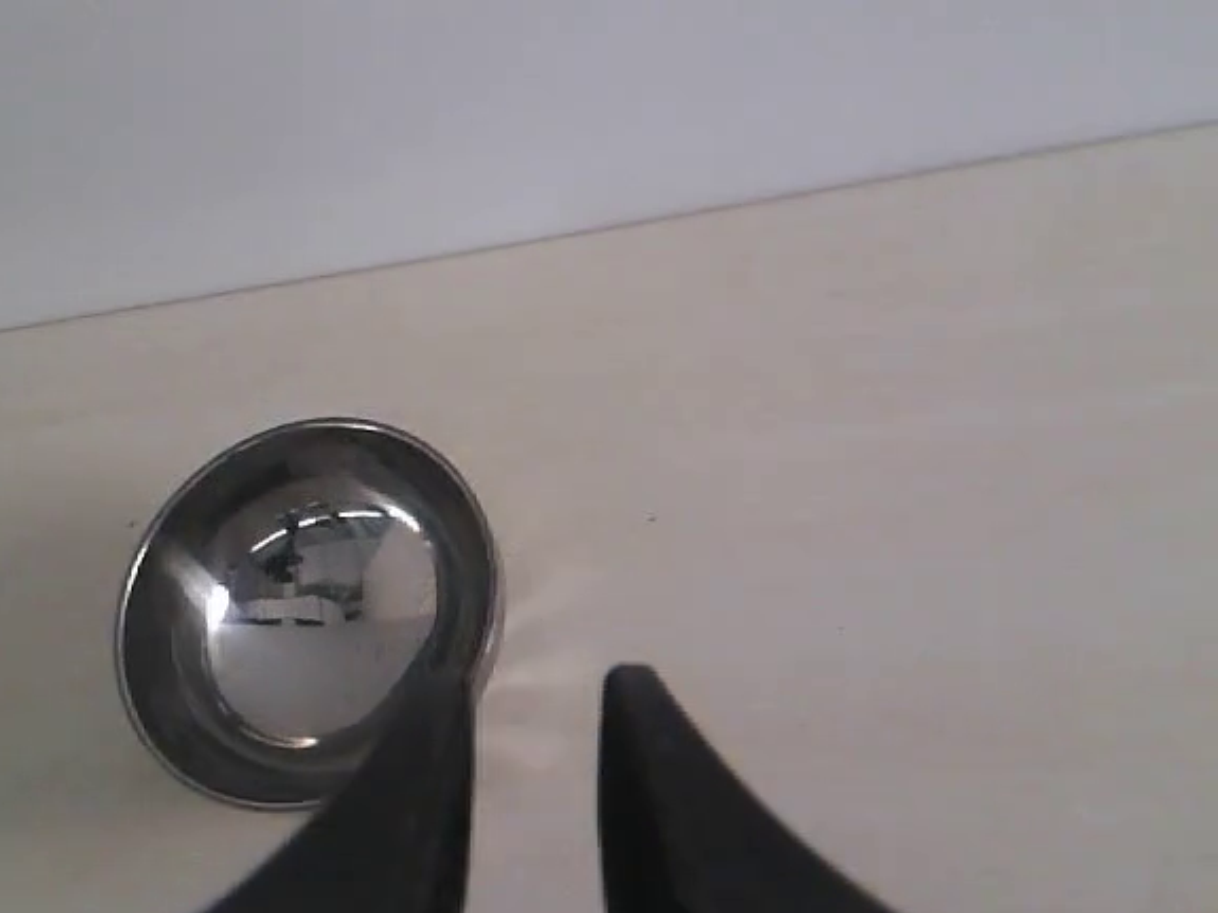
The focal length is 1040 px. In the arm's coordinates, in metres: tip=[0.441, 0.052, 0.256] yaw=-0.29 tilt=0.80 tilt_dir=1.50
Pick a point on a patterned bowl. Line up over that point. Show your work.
Patterned bowl: at (308, 602)
Spot straight below the gripper: (690, 872)
Error right in the image ≈ -0.129 m
Error up in the image ≈ 0.090 m
Image right, in the arm's axes = (cos(yaw), sin(yaw)) = (cos(-0.29), sin(-0.29)) = (0.958, -0.286)
Image up, in the arm's axes = (-sin(yaw), cos(yaw)) = (0.286, 0.958)
Move = error right * image right + error up * image up = -0.129 * (0.958, -0.286) + 0.090 * (0.286, 0.958) = (-0.098, 0.123) m
New position = tip + move = (0.441, 0.052) + (-0.098, 0.123) = (0.343, 0.175) m
Length of the move = sqrt((-0.098)^2 + 0.123^2) = 0.157 m
Lined up already (within 0.02 m)? 0.157 >= 0.02, so no
